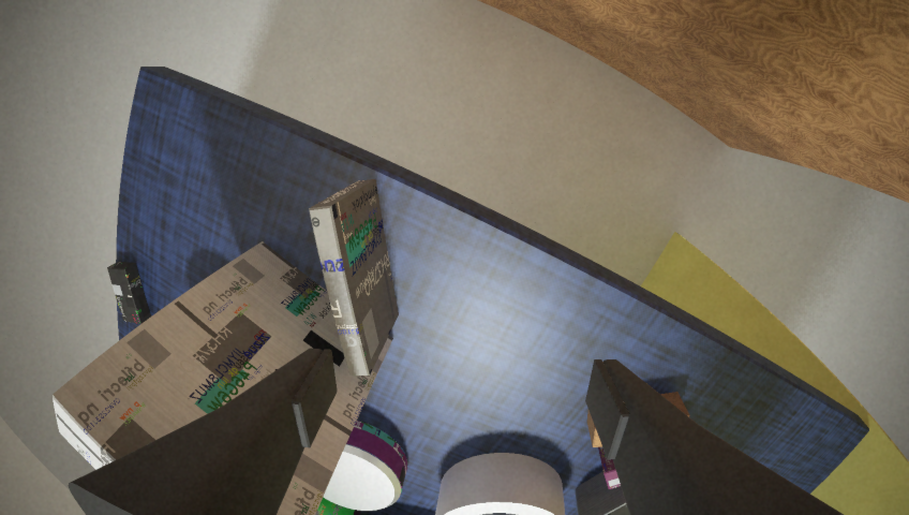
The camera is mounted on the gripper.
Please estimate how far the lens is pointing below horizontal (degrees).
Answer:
68 deg
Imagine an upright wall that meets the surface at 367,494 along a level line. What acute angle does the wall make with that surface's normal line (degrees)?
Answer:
0 deg
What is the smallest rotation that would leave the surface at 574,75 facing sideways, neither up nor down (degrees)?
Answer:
90 deg
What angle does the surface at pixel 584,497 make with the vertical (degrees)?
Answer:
0 deg
